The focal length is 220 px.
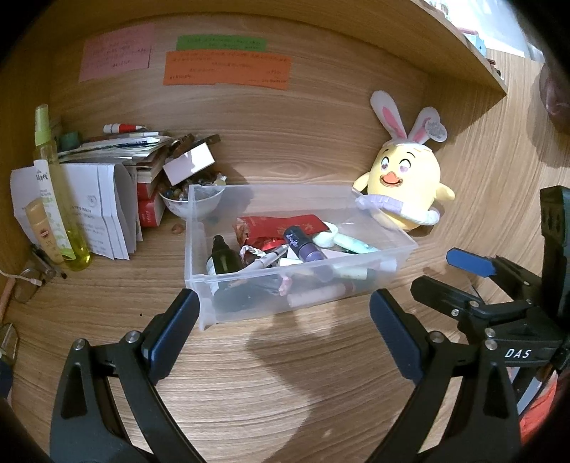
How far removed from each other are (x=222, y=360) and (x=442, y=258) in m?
0.414

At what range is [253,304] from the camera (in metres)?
0.191

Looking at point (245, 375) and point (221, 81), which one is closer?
point (245, 375)

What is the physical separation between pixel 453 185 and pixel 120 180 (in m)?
0.543

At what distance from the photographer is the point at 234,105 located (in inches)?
12.23

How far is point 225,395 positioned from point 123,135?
1.205 feet

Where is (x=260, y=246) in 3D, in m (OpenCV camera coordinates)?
(-0.030, 0.019, 0.272)

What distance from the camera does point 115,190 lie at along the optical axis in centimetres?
18.3

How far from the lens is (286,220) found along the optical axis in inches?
12.68

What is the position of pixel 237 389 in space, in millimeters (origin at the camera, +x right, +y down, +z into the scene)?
(-40, 134, 147)

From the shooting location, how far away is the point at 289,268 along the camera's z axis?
17.4cm

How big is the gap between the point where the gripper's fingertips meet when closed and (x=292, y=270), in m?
0.045

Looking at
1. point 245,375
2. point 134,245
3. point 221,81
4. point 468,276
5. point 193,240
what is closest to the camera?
point 245,375

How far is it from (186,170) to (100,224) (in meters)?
0.143

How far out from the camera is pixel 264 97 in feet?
1.035

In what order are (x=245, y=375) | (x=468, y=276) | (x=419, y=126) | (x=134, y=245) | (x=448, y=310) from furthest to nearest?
(x=419, y=126), (x=468, y=276), (x=134, y=245), (x=245, y=375), (x=448, y=310)

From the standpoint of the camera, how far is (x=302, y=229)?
1.007 ft

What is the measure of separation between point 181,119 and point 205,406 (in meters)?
0.381

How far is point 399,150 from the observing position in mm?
338

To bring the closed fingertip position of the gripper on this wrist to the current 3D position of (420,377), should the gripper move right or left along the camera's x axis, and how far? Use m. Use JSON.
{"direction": "right", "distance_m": 0.046}

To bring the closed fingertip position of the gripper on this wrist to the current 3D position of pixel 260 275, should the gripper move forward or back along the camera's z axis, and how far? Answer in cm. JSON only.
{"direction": "forward", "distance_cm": 3.4}

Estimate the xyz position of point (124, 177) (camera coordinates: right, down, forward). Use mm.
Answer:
(-190, -64, 202)

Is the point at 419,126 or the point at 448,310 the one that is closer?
the point at 448,310

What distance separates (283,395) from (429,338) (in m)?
0.143

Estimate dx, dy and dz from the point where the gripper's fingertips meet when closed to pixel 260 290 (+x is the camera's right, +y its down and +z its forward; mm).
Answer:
(-21, 15, 49)

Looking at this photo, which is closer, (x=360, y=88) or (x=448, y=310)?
(x=448, y=310)

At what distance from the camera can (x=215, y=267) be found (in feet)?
0.682
